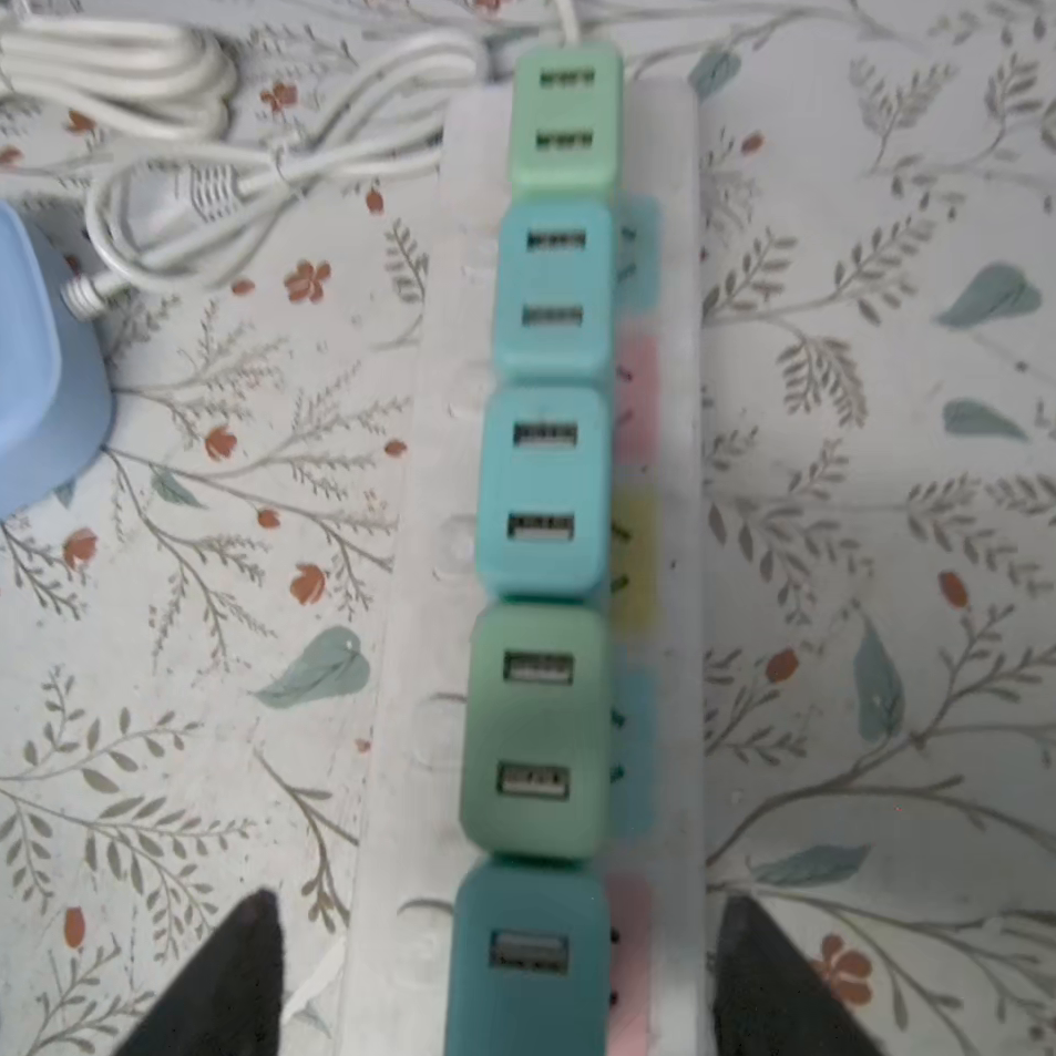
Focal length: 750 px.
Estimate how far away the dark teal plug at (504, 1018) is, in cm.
11.8
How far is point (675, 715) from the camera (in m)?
0.171
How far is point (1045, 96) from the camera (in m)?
0.245
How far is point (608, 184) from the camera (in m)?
0.164
